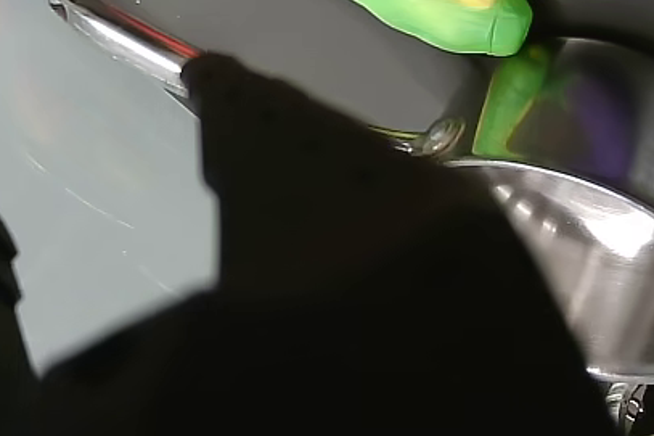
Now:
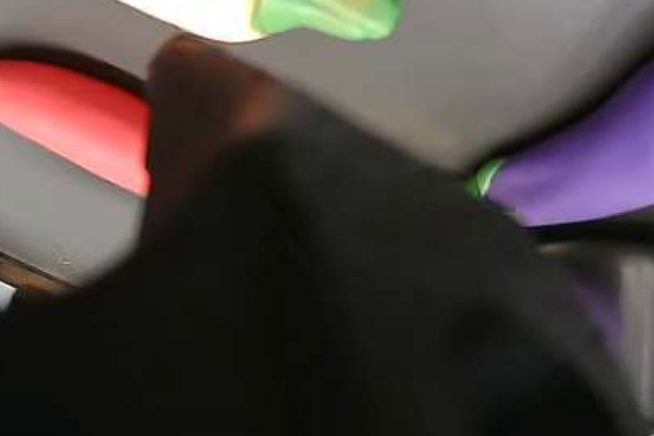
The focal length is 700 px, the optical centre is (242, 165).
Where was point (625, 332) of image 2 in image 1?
[638, 123]
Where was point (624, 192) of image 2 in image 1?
out of view
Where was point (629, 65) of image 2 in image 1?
out of view
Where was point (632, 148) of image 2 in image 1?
out of view
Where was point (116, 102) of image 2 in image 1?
out of view
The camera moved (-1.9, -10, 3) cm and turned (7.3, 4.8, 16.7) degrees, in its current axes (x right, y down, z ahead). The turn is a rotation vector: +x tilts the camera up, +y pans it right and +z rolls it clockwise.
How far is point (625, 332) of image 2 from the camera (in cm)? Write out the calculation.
In image 1: (638, 123)
Lens distortion: too large to triangulate
Depth ~ 24.8 cm
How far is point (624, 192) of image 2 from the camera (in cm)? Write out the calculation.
In image 1: out of view, so can't triangulate
Depth ~ 20.7 cm
